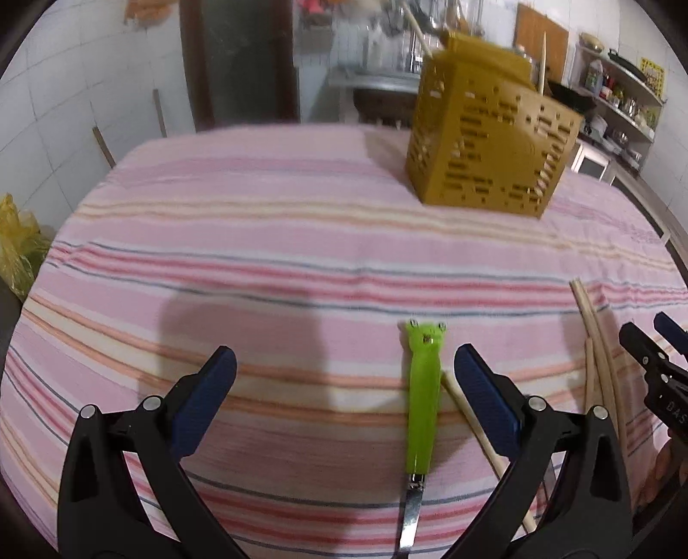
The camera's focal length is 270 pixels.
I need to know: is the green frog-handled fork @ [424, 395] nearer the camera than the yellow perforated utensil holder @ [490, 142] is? Yes
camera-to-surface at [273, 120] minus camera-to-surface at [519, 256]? 111.7cm
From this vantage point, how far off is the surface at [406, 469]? 9.6cm
